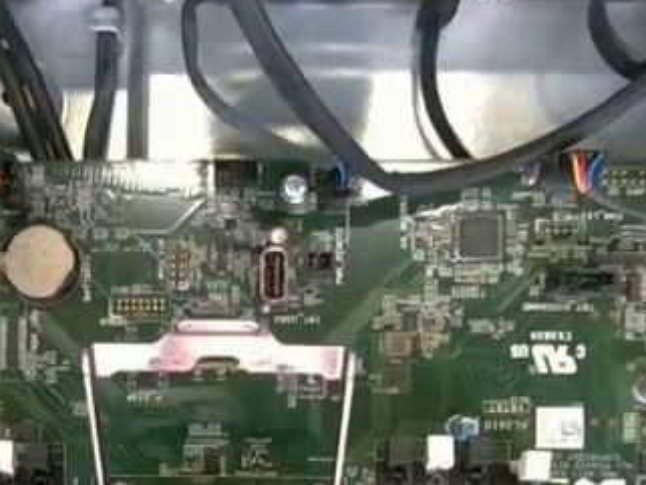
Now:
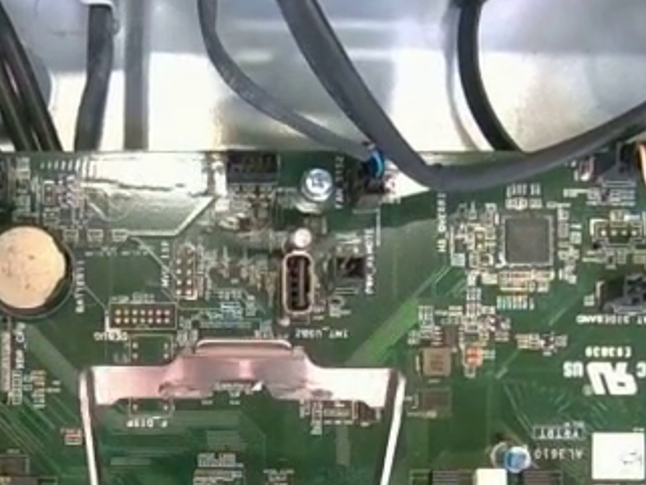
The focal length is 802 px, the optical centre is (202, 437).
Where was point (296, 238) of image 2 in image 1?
[273, 236]
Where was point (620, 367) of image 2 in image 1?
[561, 349]
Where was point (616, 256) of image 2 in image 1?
[558, 251]
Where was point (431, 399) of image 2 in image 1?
[393, 377]
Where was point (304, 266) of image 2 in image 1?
[280, 260]
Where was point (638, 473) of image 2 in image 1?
[577, 443]
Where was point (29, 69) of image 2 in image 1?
[44, 88]
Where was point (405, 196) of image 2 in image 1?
[371, 199]
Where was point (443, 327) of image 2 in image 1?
[404, 313]
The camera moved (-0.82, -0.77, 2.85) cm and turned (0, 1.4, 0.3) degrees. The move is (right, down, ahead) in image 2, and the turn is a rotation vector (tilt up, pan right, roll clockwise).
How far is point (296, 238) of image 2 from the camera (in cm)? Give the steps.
Same point in image 1: (273, 236)
Lens distortion: small
Corrected for the turn = (273, 236) rotated by (0, -1.4, -0.3) degrees = (252, 236)
Disparity in x = 252 - 296 = -44 px
Pixels from centre = 252 - 202 = 50 px
Depth = (focal length × move right - pixels from centre × move ahead) / disparity = (802 × (-0.82) - 50 × 2.85) / (-44) = (-657.64 - 142.5) / (-44) = -800.14 / (-44) = 18.2 cm
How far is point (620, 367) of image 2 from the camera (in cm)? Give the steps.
Same point in image 1: (561, 349)
Lens distortion: small
Corrected for the turn = (561, 349) rotated by (0, -1.4, -0.3) degrees = (537, 348)
Disparity in x = 537 - 620 = -83 px
Pixels from centre = 537 - 202 = 335 px
Depth = (focal length × move right - pixels from centre × move ahead) / disparity = (802 × (-0.82) - 335 × 2.85) / (-83) = (-657.64 - 954.75) / (-83) = -1612.39 / (-83) = 19.4 cm
